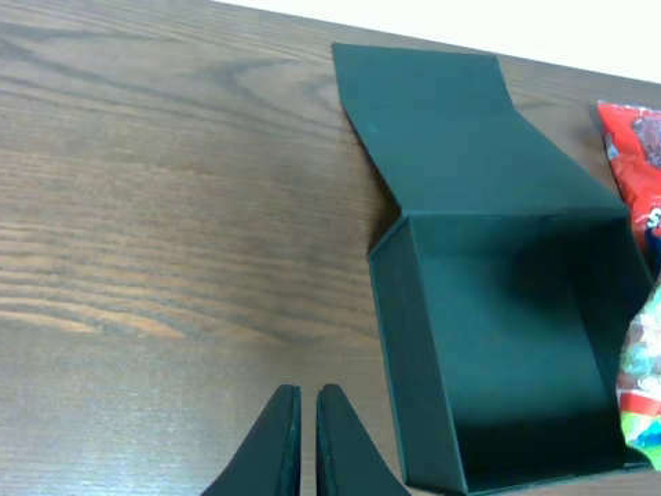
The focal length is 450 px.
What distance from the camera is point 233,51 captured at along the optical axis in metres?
0.440

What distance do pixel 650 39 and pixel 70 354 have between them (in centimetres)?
69.1

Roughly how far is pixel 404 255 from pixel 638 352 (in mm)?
156

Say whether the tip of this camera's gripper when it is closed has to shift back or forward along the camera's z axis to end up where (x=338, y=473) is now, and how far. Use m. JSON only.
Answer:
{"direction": "back", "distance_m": 0.036}

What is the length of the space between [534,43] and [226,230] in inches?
17.12

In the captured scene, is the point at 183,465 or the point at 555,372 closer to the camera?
the point at 183,465

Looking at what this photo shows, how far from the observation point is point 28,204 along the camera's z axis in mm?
332

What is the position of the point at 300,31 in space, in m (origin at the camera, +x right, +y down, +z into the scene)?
(-0.032, -0.231, 0.473)

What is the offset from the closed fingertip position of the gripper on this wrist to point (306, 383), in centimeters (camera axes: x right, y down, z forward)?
(-1.3, 6.9, 24.2)

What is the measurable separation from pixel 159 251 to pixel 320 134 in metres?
0.186

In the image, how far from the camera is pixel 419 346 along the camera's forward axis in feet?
1.025

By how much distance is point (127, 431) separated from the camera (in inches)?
11.58

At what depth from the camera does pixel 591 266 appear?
16.25 inches

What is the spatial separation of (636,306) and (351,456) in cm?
39.4

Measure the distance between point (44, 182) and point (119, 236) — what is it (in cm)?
7.5

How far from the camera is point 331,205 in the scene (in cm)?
40.1

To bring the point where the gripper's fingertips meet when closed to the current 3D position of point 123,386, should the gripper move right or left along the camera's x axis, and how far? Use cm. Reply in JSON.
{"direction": "left", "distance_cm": 13.9}

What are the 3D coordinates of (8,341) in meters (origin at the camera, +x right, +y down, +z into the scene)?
(-0.223, 0.064, 0.295)

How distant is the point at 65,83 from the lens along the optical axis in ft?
1.244

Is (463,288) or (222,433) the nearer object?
(222,433)

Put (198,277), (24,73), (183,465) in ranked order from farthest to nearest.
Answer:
(24,73)
(198,277)
(183,465)

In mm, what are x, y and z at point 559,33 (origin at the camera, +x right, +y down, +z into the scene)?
(265, -249, 530)

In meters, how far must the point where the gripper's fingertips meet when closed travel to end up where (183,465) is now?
0.249

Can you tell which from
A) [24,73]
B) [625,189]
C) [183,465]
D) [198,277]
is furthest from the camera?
[625,189]

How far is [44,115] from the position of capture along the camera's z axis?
36.3 cm

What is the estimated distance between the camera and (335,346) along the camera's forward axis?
0.354 m

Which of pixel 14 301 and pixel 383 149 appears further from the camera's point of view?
pixel 383 149
